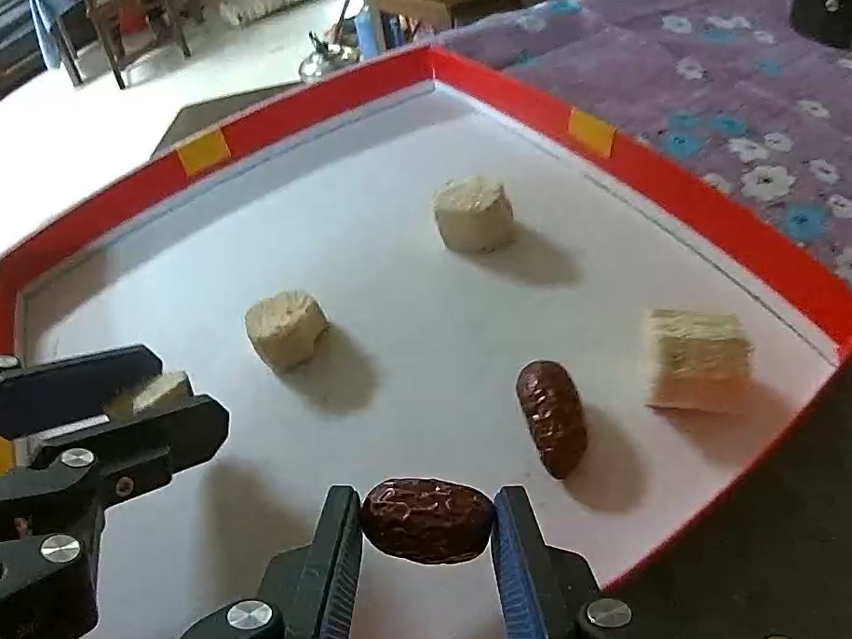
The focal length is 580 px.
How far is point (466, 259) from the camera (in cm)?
20.4
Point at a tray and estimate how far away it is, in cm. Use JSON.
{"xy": [309, 192], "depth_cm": 24.7}
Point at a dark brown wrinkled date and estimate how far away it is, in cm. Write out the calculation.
Pixel: (412, 520)
Edges: (426, 479), (426, 563)
Apparent size = 563 − 479 = 84 px
Physical size ≈ 1.8 cm
Depth = focal length × physical size / apparent size = 580 × 1.8 / 84 = 12.4 cm
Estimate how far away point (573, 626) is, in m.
0.074
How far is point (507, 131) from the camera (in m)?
0.256
